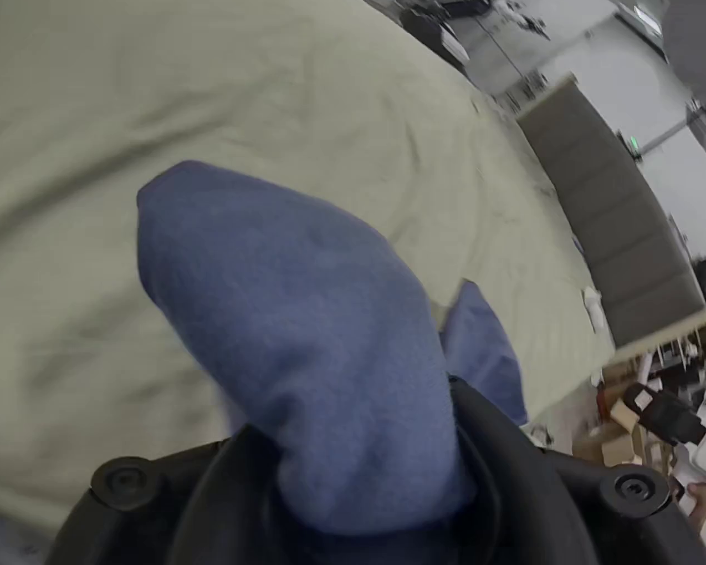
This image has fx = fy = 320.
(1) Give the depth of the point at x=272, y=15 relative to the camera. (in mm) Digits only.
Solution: 375
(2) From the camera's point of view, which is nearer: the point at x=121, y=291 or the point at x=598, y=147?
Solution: point at x=121, y=291
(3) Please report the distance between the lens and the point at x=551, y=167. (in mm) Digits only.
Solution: 1056
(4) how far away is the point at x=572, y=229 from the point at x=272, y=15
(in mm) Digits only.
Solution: 1173
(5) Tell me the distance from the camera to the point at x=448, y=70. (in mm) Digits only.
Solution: 885
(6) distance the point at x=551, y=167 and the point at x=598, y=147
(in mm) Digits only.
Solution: 220
